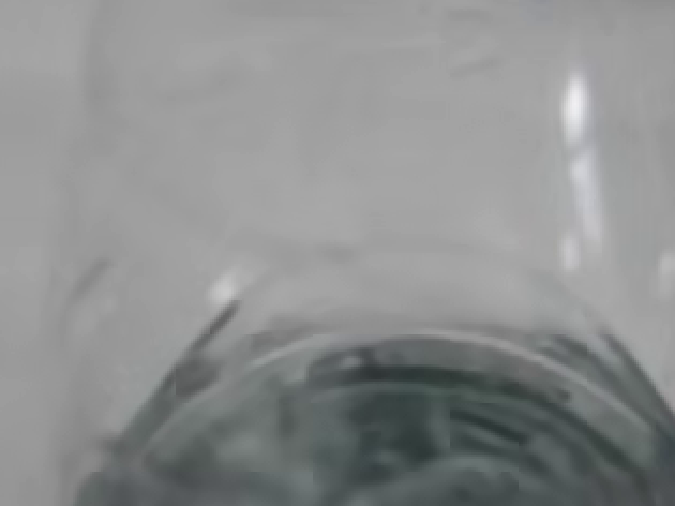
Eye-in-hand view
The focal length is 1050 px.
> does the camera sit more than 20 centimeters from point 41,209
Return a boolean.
true
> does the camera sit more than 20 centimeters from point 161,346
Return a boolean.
true
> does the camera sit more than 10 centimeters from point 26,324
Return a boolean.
true
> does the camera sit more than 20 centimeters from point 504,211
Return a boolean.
true
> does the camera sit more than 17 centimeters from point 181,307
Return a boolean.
true
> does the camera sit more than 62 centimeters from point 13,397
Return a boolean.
false
